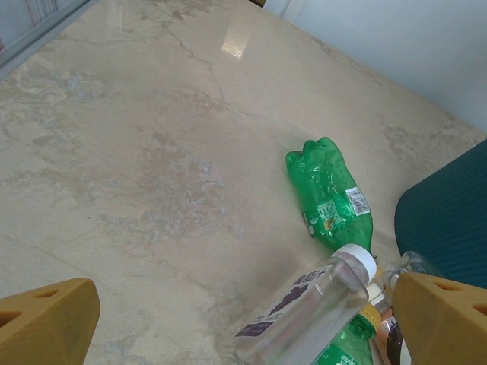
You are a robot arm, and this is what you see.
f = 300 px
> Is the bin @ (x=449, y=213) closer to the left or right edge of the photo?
right
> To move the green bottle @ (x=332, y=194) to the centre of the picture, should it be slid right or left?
left
